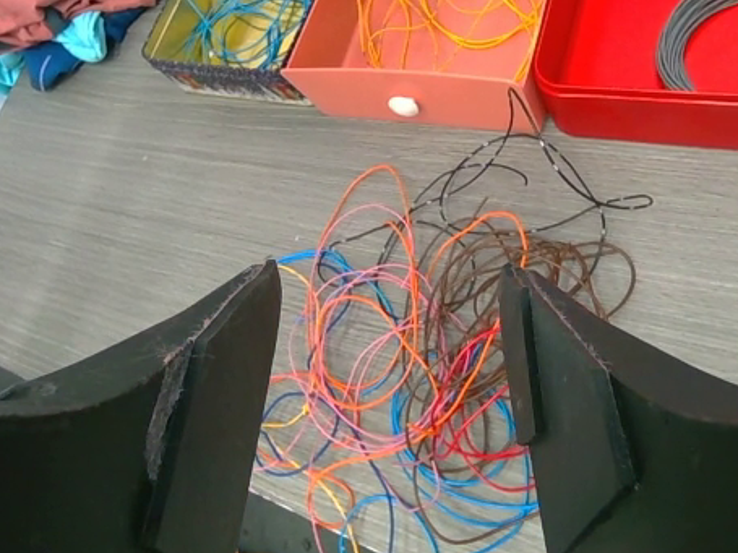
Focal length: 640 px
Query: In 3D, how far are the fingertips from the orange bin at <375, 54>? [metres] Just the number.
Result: 0.396
